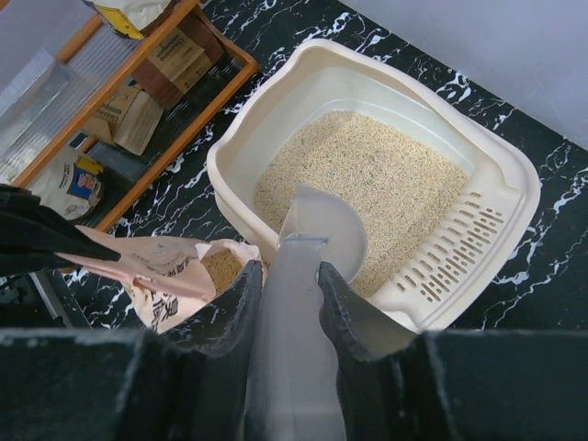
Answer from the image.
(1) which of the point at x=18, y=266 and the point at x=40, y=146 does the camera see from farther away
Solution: The point at x=40, y=146.
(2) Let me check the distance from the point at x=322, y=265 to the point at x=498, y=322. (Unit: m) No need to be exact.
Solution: 0.40 meters.
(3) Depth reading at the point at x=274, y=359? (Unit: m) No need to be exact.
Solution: 0.10 meters.
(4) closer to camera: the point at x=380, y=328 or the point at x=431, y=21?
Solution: The point at x=380, y=328.
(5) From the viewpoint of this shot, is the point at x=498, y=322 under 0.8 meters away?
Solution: Yes.
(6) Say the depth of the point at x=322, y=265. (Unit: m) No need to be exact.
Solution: 0.14 meters.
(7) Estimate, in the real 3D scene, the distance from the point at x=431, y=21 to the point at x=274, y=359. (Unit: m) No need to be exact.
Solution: 0.56 meters.
